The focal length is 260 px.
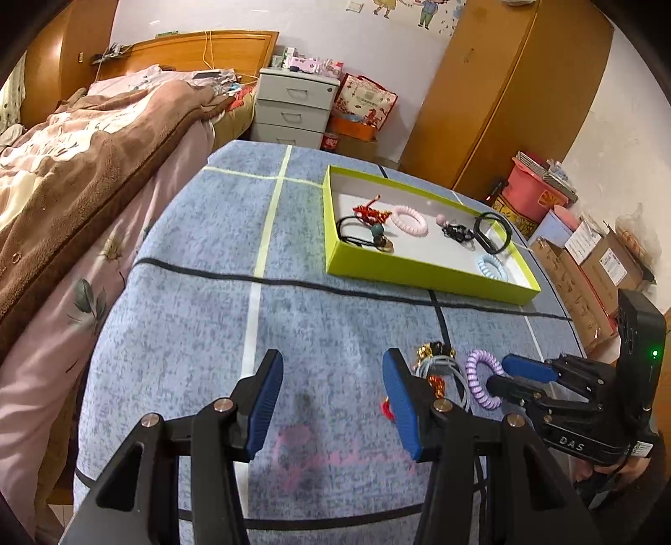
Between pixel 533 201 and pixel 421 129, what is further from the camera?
pixel 421 129

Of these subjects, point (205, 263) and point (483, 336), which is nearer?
point (205, 263)

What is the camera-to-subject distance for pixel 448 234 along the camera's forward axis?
0.310 meters

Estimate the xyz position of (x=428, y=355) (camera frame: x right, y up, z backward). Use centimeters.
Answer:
(7.4, -5.0, -18.1)

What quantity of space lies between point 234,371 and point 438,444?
118 millimetres

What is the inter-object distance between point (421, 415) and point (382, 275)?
0.150 meters

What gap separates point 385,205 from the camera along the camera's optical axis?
1.047 ft

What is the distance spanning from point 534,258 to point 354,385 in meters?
0.463

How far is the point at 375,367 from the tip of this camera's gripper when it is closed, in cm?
5.2

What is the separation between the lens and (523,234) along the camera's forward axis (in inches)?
38.49

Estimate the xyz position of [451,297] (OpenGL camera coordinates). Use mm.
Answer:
(119, -8, -237)

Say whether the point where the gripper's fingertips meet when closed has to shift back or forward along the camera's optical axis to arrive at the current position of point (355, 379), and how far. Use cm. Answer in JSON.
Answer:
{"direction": "forward", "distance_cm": 2.9}

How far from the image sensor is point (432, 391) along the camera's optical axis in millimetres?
86

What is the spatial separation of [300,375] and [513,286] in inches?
9.59

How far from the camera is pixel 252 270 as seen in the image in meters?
0.193

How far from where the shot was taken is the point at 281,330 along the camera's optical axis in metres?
0.167

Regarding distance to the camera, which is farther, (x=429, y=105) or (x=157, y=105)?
(x=429, y=105)

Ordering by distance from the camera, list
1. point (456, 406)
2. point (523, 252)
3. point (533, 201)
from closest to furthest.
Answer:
point (456, 406) → point (523, 252) → point (533, 201)

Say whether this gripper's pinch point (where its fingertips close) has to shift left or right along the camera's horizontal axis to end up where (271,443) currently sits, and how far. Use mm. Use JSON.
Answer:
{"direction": "left", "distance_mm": 32}

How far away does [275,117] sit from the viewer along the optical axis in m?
1.079

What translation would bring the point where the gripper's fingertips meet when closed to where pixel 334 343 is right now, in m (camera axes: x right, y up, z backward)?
(0.002, -0.003, -0.042)

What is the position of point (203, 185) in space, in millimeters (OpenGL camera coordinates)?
(-144, 117, -248)

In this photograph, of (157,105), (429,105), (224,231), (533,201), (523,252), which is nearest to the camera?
(224,231)

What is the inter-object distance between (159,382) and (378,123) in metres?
1.723

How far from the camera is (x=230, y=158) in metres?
0.300

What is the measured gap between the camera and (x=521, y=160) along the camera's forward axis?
82.3 cm

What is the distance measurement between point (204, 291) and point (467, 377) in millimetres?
211
